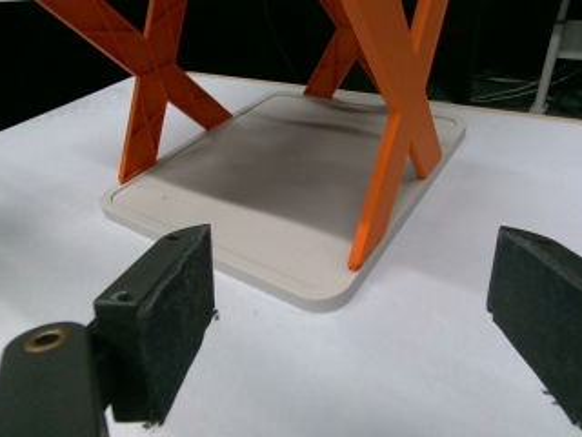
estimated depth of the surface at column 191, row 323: 0.08 m.
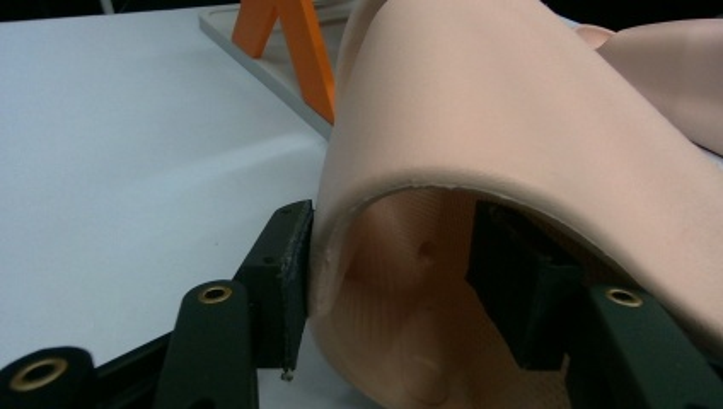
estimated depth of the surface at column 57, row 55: 0.27 m.
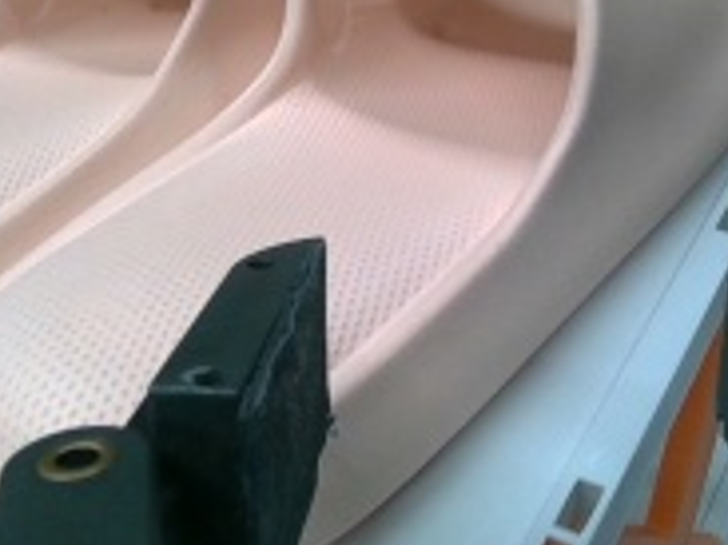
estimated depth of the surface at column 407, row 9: 0.23 m.
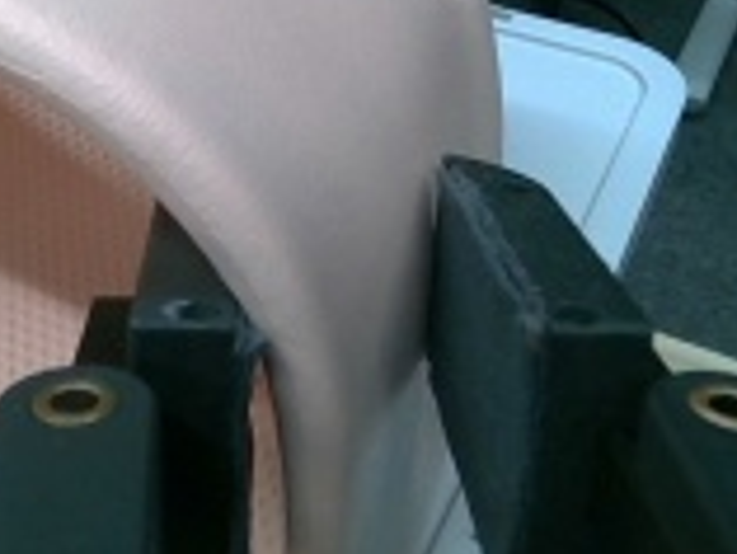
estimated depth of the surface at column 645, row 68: 0.26 m.
